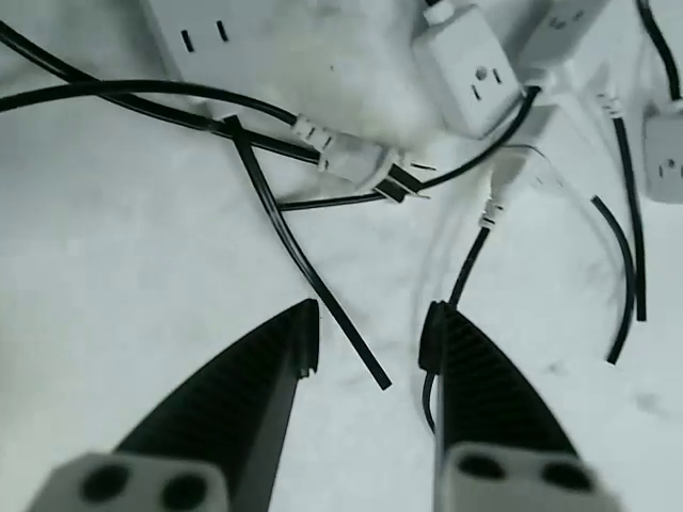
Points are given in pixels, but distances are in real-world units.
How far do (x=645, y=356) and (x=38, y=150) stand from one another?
35.3 centimetres

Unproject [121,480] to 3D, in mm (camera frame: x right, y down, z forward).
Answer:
(-32, 34, 72)

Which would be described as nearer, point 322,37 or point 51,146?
point 51,146

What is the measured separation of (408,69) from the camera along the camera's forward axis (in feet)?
0.69

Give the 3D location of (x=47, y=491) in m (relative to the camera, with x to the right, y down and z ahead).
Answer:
(-0.041, 0.035, 0.069)

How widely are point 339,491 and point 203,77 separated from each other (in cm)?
19.9

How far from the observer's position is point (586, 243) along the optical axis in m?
0.27

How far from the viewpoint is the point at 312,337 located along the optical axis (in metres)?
0.13

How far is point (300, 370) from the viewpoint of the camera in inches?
4.88

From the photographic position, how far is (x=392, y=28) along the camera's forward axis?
0.20 meters

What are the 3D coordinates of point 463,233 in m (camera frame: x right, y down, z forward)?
(0.063, -0.008, 0.239)

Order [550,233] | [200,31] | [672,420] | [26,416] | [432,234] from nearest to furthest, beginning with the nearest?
[200,31] < [26,416] < [432,234] < [550,233] < [672,420]

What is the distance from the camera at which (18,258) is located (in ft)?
0.55

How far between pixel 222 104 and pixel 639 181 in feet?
0.79

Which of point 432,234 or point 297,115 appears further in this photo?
point 432,234

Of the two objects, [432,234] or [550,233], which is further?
[550,233]

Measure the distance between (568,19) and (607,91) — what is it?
4.3 centimetres

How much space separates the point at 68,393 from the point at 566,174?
226 mm

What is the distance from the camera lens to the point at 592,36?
203 millimetres

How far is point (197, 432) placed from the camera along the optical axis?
86 mm

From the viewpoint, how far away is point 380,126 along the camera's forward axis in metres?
0.21

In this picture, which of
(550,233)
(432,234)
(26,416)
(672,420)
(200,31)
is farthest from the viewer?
(672,420)

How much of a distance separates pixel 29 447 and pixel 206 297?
84 mm
